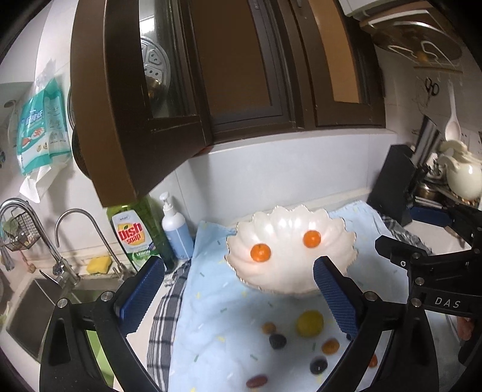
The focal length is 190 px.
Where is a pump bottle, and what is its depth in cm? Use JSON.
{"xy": [176, 232], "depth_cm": 41.5}
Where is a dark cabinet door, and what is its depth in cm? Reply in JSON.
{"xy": [120, 105], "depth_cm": 12.5}
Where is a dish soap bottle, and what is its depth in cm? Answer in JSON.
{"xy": [135, 238], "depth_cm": 35.8}
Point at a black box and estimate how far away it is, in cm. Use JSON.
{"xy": [391, 187], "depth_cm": 39.6}
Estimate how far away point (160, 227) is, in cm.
40.4
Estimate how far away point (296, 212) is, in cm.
48.4
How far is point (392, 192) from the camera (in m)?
0.396
